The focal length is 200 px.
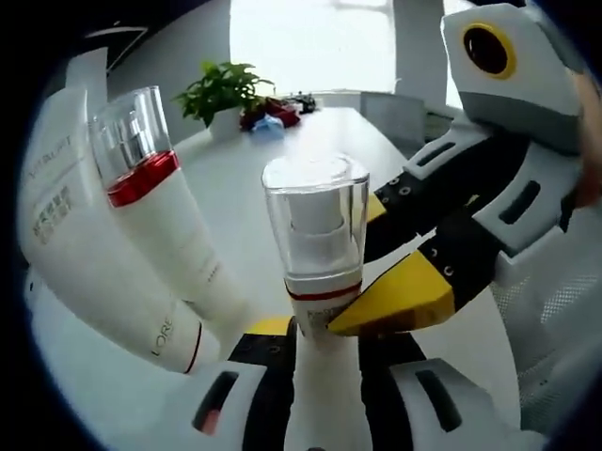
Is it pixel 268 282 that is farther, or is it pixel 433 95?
pixel 433 95

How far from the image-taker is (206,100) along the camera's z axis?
0.536 metres

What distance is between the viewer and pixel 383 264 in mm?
178

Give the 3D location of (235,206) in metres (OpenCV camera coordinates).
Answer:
(-0.124, -0.037, 0.270)

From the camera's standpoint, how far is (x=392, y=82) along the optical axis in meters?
1.528

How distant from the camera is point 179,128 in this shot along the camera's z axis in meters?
1.780

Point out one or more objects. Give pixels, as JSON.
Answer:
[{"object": "white clear-capped pump bottle", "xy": [319, 282]}]

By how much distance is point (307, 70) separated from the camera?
152.8 cm

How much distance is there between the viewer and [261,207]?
10.29 inches

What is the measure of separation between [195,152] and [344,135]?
0.548m

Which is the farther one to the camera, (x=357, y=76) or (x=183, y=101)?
(x=357, y=76)

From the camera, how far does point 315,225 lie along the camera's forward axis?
61 millimetres

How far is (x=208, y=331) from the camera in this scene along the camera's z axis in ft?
0.362

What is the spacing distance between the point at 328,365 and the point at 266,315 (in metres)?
0.062

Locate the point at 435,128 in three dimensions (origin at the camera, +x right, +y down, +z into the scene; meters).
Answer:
(1.201, -1.088, 1.639)

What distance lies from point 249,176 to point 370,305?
1.145 feet

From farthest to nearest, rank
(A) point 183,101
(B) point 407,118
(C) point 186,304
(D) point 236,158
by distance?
(B) point 407,118 > (A) point 183,101 > (D) point 236,158 > (C) point 186,304
